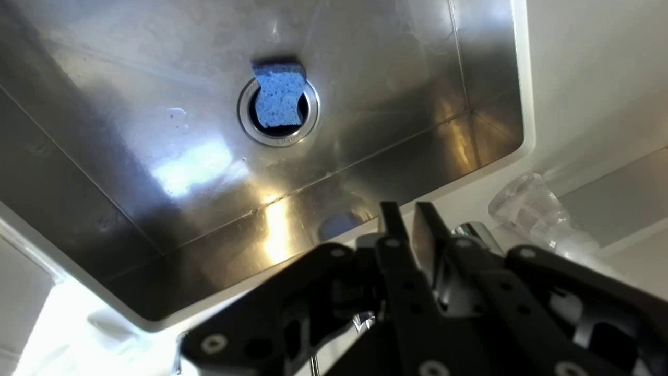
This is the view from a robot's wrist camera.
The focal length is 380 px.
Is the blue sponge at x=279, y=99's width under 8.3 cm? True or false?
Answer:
True.
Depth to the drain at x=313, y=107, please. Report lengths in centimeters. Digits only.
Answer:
57.5
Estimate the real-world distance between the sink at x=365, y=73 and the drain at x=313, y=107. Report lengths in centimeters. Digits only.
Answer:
9.2
